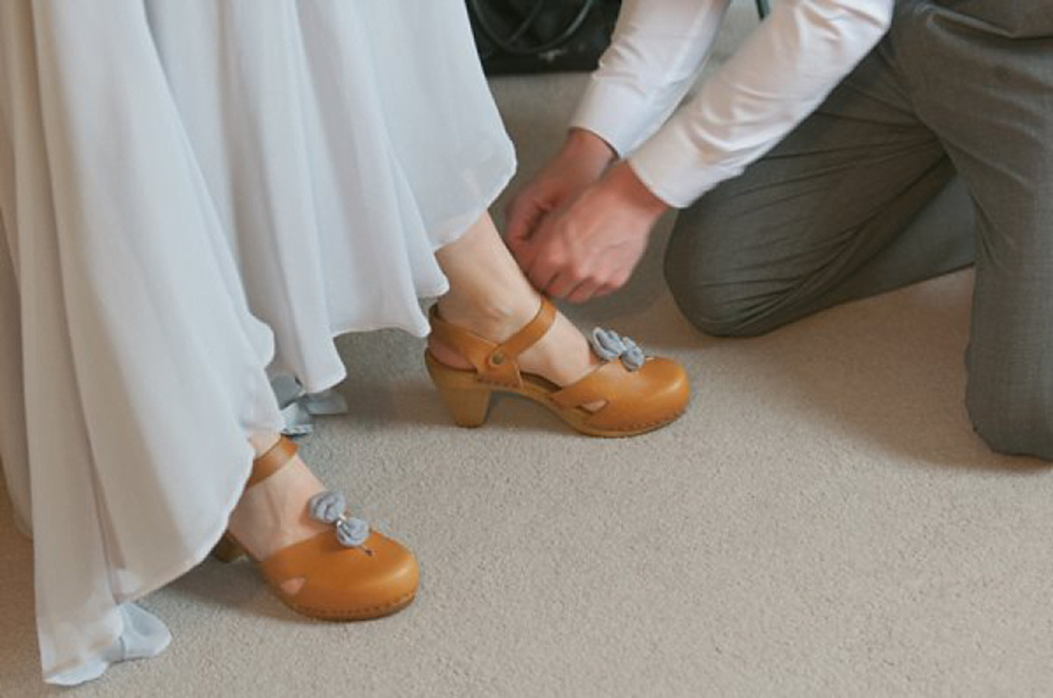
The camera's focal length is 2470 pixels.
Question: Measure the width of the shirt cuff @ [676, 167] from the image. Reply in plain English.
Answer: That'd be about 0.08 metres.

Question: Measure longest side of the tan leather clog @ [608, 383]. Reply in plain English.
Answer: It's 0.25 metres long.

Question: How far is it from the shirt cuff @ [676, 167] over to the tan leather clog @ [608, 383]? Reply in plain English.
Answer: 0.21 metres

